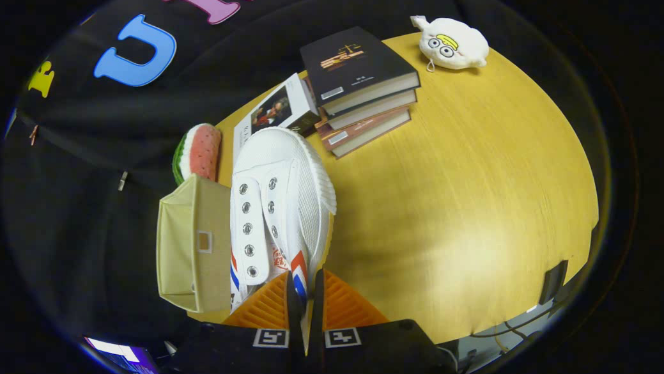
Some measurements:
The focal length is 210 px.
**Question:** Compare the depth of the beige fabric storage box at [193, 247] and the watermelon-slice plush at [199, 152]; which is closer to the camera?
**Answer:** the beige fabric storage box

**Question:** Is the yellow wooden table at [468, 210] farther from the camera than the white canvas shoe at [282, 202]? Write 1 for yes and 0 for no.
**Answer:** 1

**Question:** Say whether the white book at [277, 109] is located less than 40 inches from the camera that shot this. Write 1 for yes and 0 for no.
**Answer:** 1

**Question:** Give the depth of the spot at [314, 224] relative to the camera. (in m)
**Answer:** 0.134 meters

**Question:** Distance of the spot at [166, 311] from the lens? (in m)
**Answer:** 0.622 meters

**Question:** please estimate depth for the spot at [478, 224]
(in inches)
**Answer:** 9.8 inches

